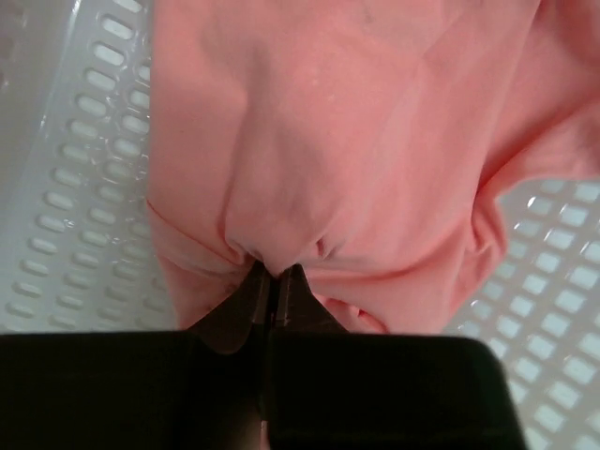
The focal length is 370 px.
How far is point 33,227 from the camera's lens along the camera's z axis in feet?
0.46

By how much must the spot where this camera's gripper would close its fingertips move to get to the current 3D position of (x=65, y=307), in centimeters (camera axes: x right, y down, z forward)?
(-8.8, 1.5, 0.0)

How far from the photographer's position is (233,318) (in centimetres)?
8.8

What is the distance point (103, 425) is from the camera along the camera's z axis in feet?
0.10

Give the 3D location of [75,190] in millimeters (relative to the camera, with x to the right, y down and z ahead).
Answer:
(-83, -14, 139)

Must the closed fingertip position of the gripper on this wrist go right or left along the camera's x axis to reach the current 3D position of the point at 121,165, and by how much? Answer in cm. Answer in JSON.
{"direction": "left", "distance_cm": 6.0}

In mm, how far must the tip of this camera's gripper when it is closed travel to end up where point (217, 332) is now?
72

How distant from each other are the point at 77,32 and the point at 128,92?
25 millimetres

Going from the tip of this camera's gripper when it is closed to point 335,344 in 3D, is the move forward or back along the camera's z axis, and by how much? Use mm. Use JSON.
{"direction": "back", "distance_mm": 116}

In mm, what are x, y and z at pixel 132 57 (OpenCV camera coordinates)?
(-58, -61, 131)

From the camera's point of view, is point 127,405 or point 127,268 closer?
point 127,405

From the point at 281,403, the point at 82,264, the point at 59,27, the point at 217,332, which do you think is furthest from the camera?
the point at 82,264

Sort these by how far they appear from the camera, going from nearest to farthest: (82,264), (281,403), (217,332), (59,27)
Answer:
(281,403) < (217,332) < (59,27) < (82,264)

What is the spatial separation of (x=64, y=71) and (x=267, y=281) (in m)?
0.10

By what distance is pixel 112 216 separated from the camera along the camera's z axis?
0.473ft

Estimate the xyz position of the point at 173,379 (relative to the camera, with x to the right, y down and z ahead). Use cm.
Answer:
(-1.1, 1.4, 3.5)

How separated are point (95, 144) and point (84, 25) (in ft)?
0.13

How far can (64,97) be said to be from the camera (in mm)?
130

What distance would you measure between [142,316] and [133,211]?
0.05 meters

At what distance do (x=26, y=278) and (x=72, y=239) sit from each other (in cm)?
2.4

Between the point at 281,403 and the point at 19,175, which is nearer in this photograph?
the point at 281,403

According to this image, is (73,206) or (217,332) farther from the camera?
(73,206)

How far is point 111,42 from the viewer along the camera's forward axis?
5.06 inches

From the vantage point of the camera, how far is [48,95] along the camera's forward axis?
12.9 centimetres

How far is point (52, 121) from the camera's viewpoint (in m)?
0.13

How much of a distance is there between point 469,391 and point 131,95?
142 millimetres

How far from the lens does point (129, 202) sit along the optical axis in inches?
5.67
